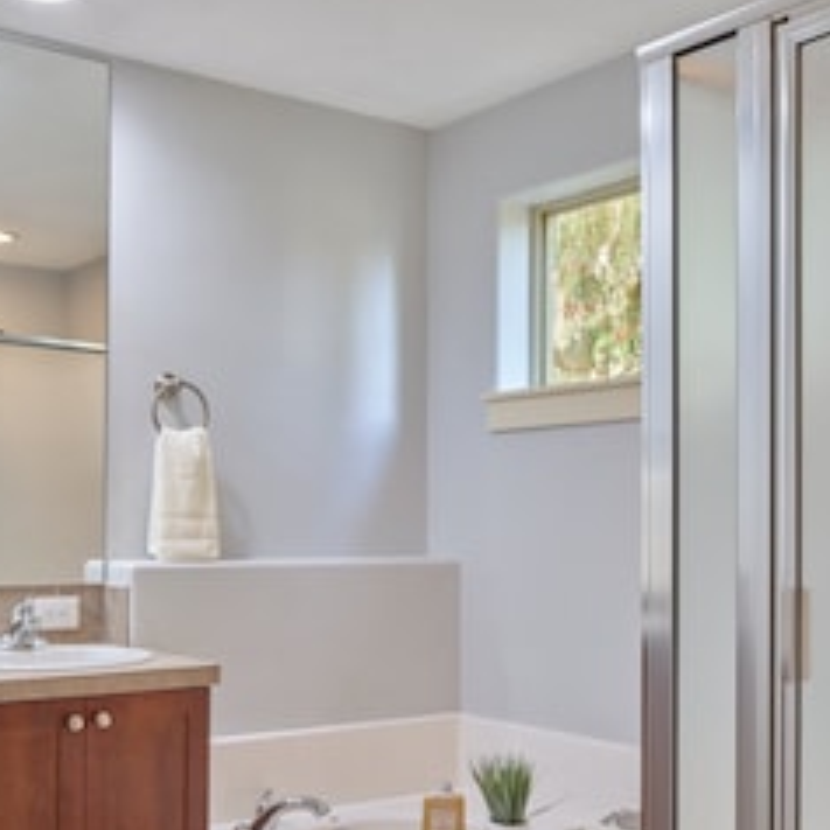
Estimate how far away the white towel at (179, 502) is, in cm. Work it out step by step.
Edge pixels: (184, 427), (184, 561)
Physical size ~ 35.1 cm
Size in the image = 561 - 427 = 134 px
Focal length ~ 1300 px
Distance = focal length * physical size / size in the image = 1300 * 35.1 / 134 = 340.5 cm
